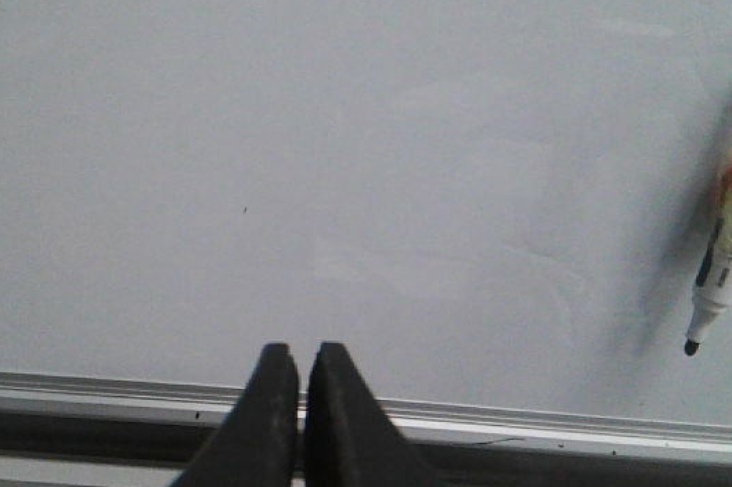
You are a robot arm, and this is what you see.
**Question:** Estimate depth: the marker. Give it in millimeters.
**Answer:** 264 mm

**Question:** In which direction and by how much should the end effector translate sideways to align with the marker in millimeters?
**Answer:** right: 161 mm

